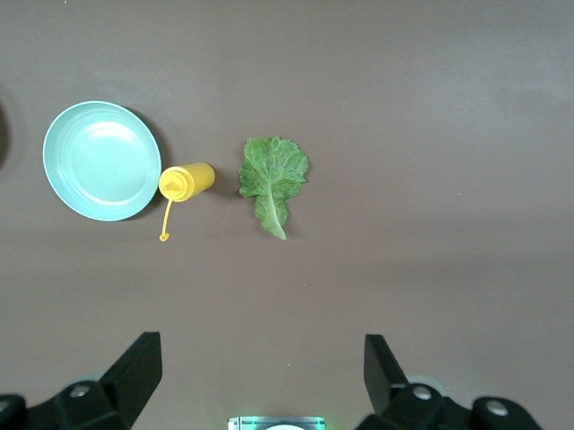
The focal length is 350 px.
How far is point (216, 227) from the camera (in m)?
0.621
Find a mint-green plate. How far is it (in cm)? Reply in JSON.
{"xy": [102, 160], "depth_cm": 59.2}
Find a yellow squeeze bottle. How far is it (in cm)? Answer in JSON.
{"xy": [186, 181], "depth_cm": 45.4}
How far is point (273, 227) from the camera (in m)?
0.580
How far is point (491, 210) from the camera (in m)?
0.604
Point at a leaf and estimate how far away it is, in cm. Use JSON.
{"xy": [273, 169], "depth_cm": 57.6}
